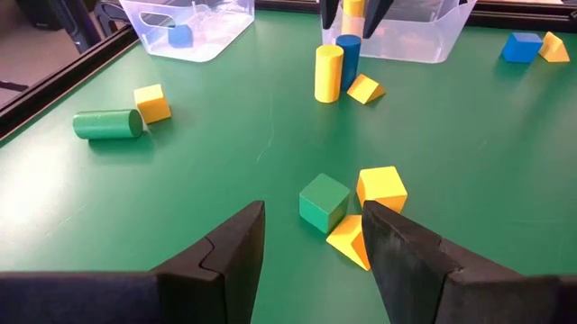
If the image is revealed gradually from the bottom up, which of the yellow cube near (381,188) or the upright yellow cylinder block near (328,73) appears last?
the upright yellow cylinder block
If the gripper must move away from the small yellow wedge block near (364,88), should it shift left or right in this view?
left
For someone being photographed and looking back at this camera, is the yellow cube near (381,188) on their left or right?
left
